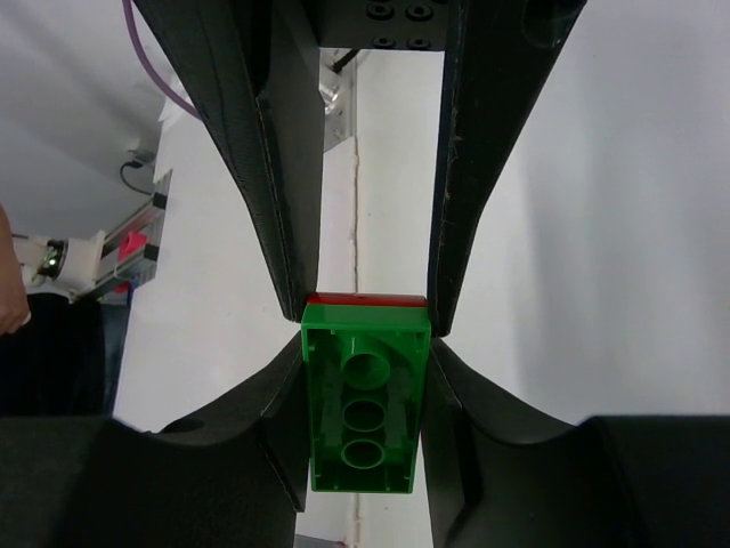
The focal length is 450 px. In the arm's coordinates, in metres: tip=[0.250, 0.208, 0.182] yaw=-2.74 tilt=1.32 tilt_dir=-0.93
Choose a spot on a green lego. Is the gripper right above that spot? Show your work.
Green lego: pixel (366, 353)
Where the gripper would land: (573, 394)
Offset right in the image ≈ 0.024 m, after correcting for the viewing angle (in raw pixels, the point is left of the landing spot)
Offset up in the image ≈ -0.010 m, after correcting for the viewing angle (in raw pixels, the point is above the landing spot)
Image right, in the arm's axes = (cos(yaw), sin(yaw)) = (cos(-2.74), sin(-2.74)) = (-0.920, -0.391)
Image up, in the arm's axes = (-sin(yaw), cos(yaw)) = (0.391, -0.920)
Move = offset right × image right + offset up × image up = 0.024 × (-0.920, -0.391) + (-0.010) × (0.391, -0.920) = (-0.026, 0.000) m
Target = tip + move = (0.250, 0.208) + (-0.026, 0.000) = (0.224, 0.208) m
Length of the move = √((-0.026)² + 0.000²) = 0.026 m
Lined up (within 0.02 m)? 0.026 ≥ 0.02, so no
